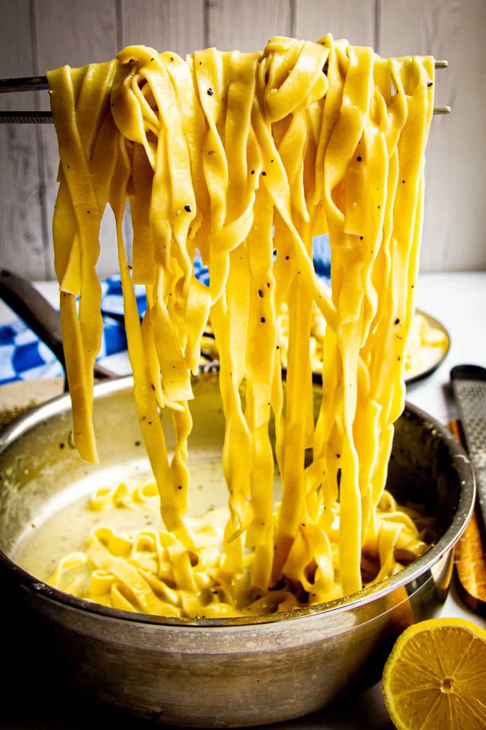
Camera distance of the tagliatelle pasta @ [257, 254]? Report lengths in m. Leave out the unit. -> 0.466
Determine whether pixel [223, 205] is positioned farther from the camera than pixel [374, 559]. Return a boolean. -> False
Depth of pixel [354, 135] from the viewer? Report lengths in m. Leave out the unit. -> 0.442
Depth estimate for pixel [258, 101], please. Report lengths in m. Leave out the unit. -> 0.441
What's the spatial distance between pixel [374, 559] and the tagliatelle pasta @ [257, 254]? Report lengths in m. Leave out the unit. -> 0.196
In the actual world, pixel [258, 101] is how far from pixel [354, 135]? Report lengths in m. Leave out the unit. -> 0.047
